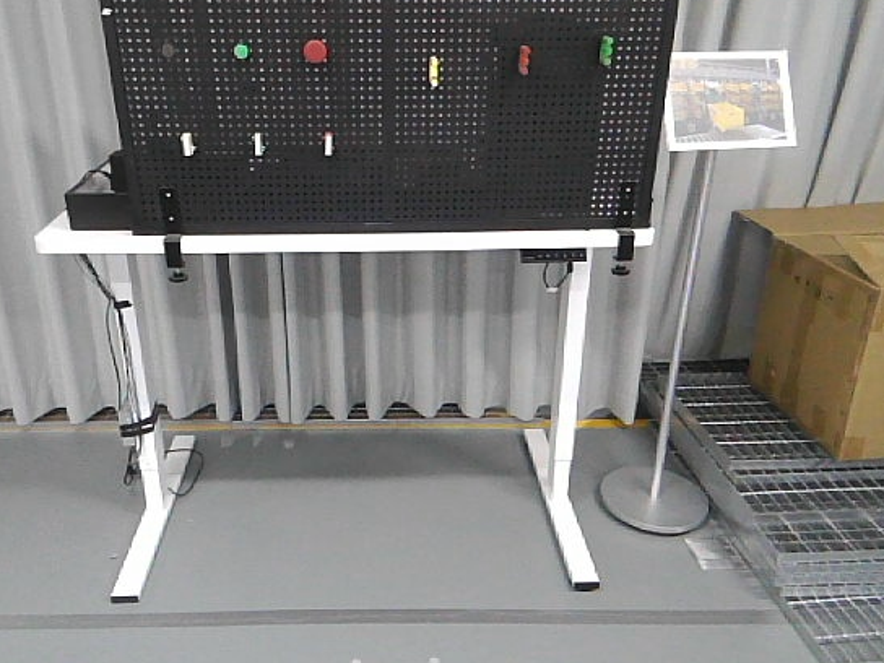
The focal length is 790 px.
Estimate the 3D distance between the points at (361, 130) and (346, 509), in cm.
105.0
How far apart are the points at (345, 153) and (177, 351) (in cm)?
114.8
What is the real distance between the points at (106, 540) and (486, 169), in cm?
136.1
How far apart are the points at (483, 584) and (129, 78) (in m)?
1.32
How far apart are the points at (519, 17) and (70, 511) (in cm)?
170.0
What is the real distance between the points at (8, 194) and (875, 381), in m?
2.32
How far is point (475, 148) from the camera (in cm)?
146.0
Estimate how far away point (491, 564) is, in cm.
195.6
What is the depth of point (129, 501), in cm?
218.3
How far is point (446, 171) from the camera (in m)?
1.50
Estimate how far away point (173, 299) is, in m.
2.31
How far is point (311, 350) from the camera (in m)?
2.46
